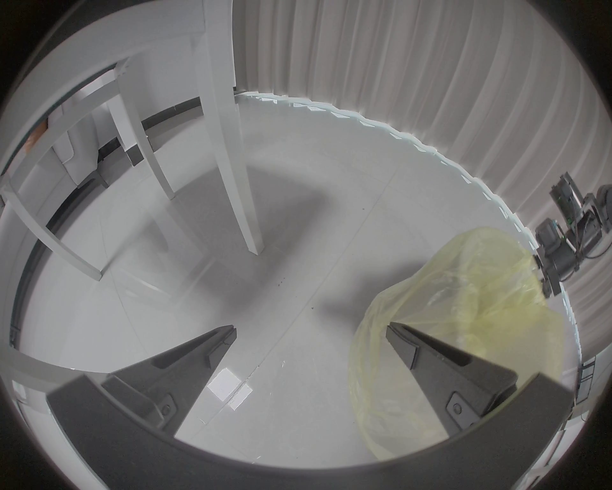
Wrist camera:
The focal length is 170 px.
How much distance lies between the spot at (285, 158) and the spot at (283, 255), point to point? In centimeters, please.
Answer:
41
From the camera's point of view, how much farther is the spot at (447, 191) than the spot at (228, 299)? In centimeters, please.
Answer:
31
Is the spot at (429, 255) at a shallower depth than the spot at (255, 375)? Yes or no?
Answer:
no
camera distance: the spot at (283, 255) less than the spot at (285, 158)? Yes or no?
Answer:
yes
